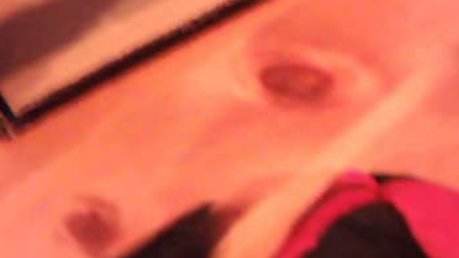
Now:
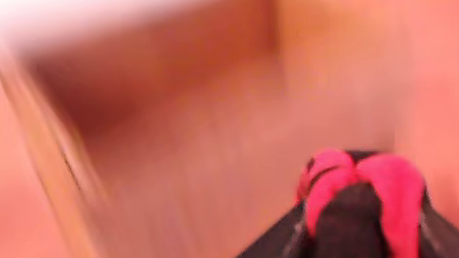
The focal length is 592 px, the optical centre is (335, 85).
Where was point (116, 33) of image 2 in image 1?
out of view
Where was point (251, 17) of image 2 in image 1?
out of view
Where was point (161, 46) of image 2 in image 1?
out of view
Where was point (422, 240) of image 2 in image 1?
on the gripper
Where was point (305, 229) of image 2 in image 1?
on the gripper
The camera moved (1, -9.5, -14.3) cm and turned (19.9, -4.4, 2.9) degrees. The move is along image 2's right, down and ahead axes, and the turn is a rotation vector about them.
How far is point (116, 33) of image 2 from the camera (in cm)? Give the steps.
Match in image 1: out of view, so can't triangulate
Estimated depth ≈ 29.1 cm
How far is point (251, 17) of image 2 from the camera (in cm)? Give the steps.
Match in image 1: out of view, so can't triangulate
Estimated depth ≈ 33.9 cm
